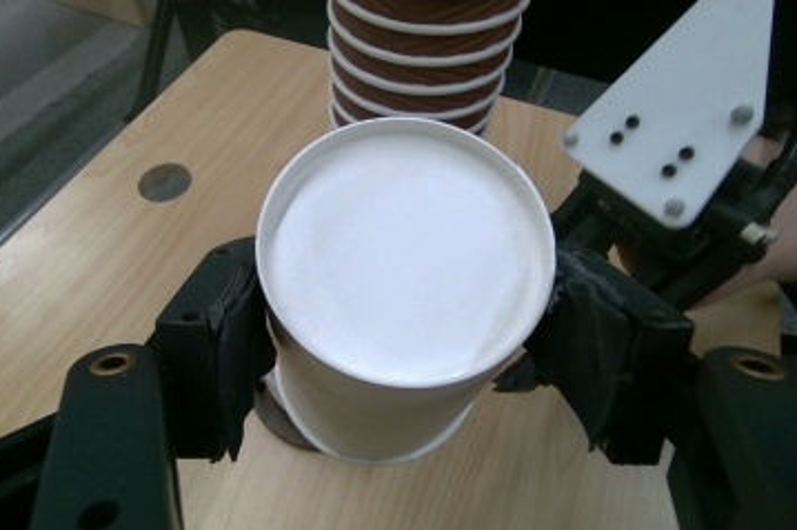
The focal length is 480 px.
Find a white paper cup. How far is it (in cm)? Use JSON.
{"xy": [405, 238], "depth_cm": 9.2}
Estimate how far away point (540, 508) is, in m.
0.293
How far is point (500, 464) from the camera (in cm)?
30.8
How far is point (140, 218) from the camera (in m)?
0.426
